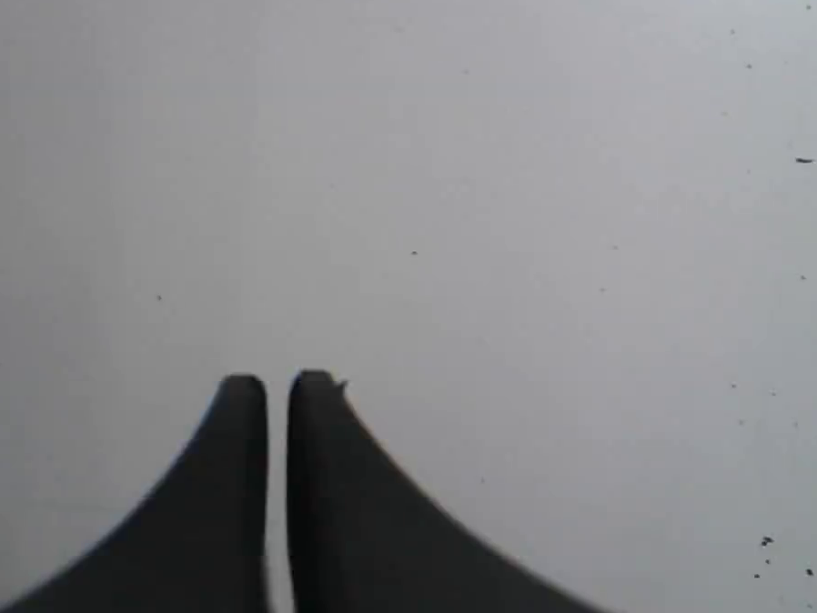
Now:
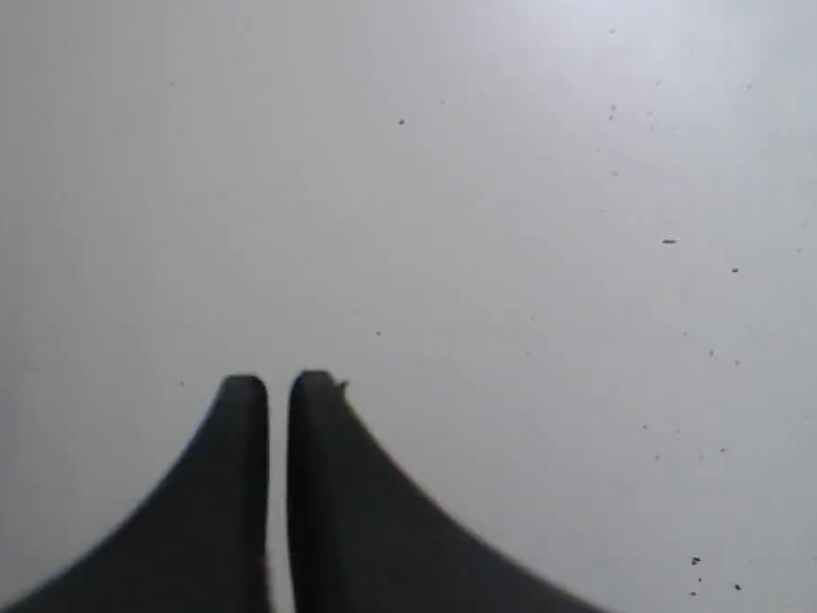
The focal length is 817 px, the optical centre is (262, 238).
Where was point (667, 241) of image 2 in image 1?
[801, 161]
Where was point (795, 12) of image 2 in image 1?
out of view
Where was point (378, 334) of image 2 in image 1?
[412, 255]
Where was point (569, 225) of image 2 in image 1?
[679, 130]
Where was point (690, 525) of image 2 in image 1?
[764, 502]
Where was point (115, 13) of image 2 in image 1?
out of view
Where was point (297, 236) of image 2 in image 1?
[319, 123]
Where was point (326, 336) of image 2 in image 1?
[346, 254]
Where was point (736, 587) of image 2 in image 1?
[808, 571]
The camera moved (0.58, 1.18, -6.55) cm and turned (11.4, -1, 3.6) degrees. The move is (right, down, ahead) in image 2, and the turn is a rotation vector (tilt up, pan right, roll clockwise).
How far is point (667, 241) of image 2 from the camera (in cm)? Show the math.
In image 1: (801, 161)
Lens distortion: small
Without the rotation = (801, 161) rotated by (-11.4, 1, -3.6) degrees = (819, 289)
Shift in x = 819 - 667 = 152 px
Pixels from centre = 819 - 262 = 557 px
Depth = (focal length * move right - pixels from centre * move ahead) / shift = (817 * 0.58 - 557 * (-6.55)) / 152 = (473.86 - (-3648.35)) / 152 = 4122.21 / 152 = 27.1 cm
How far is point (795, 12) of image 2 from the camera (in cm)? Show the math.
In image 1: out of view, so can't triangulate
Estimated depth ~ 27.0 cm
